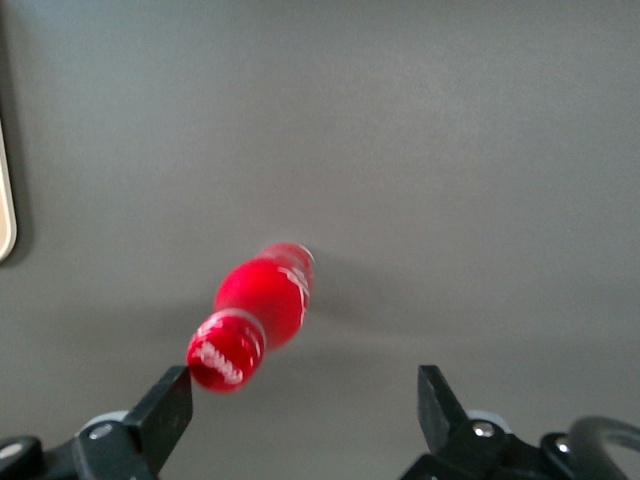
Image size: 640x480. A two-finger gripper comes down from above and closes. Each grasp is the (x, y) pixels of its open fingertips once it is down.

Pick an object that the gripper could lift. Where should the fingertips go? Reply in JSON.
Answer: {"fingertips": [[200, 287], [294, 353]]}

